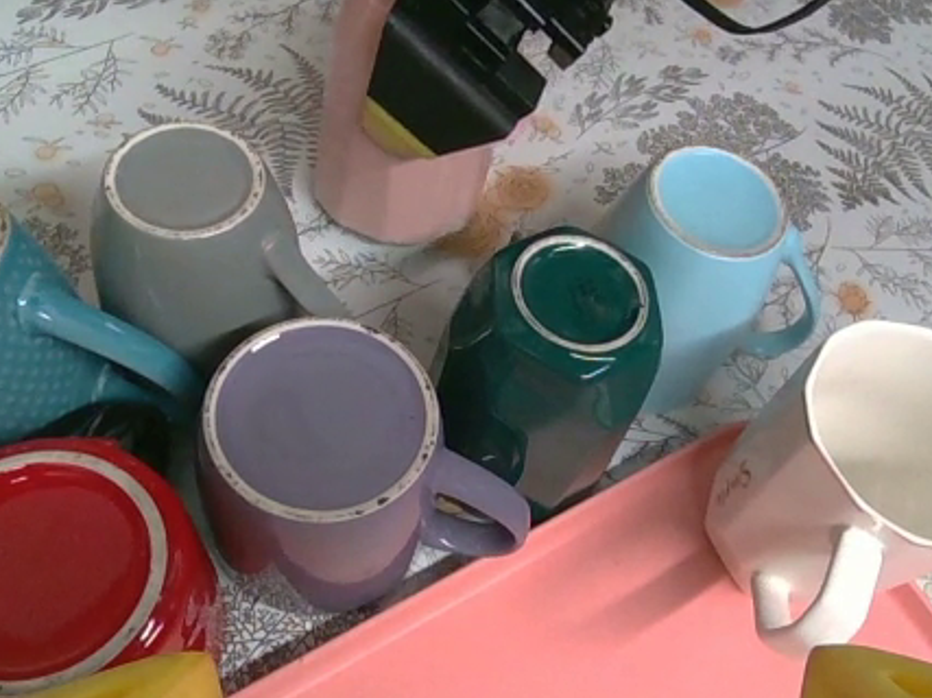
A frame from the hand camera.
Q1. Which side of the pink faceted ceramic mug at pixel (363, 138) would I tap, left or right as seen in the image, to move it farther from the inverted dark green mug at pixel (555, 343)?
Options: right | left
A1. right

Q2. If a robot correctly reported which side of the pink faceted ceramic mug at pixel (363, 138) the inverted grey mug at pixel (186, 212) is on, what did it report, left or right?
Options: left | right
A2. left

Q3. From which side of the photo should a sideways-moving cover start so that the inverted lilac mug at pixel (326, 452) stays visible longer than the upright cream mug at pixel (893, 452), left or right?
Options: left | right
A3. right

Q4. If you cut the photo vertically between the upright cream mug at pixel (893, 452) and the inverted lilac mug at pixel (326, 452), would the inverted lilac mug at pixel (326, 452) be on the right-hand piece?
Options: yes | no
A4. no

